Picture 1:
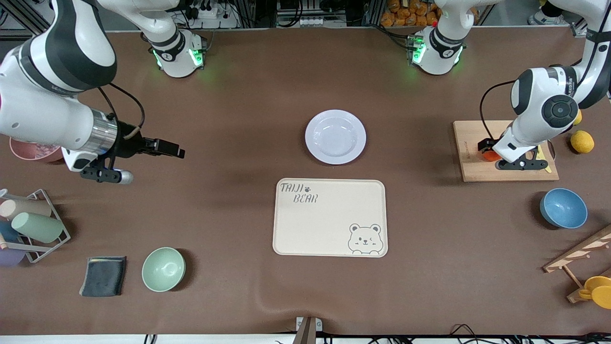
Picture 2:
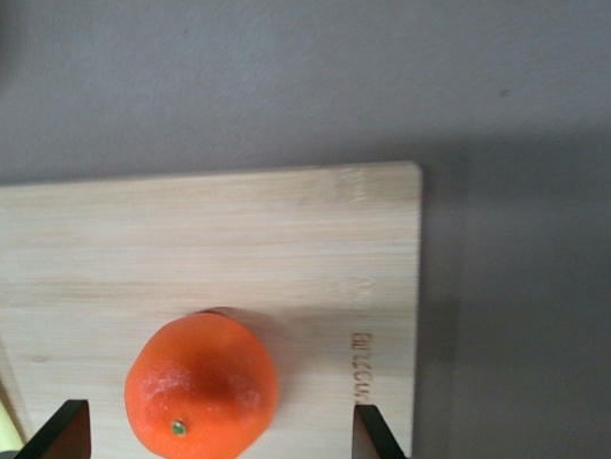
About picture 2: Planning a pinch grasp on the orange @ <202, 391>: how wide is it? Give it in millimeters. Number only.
74
